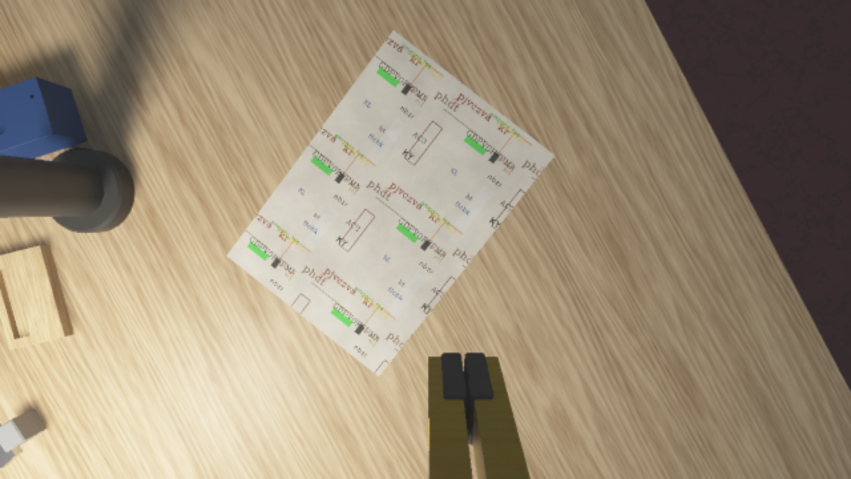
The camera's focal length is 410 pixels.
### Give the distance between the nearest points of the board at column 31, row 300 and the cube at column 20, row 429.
3 in.

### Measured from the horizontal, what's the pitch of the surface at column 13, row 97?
0°.

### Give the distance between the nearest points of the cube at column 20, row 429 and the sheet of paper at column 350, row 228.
11 in.

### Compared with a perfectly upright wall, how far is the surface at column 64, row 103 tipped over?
0°.

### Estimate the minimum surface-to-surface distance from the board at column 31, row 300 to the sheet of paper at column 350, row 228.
8 in.

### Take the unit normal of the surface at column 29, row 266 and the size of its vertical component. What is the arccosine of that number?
0°.

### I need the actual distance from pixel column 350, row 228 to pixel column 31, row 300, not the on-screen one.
14 in.

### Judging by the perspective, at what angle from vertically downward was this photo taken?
4°.

